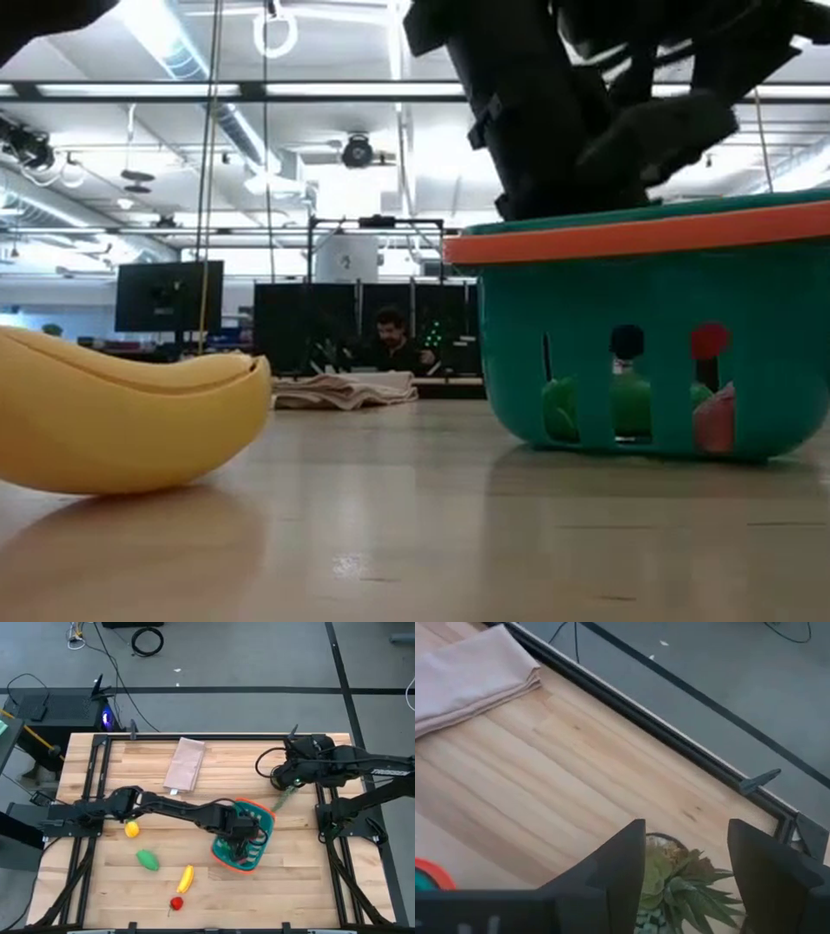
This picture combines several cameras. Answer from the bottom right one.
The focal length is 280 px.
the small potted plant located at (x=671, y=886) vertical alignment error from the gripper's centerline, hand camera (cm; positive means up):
-14.4
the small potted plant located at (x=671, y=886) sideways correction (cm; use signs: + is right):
-0.4
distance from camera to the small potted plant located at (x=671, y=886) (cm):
28.1
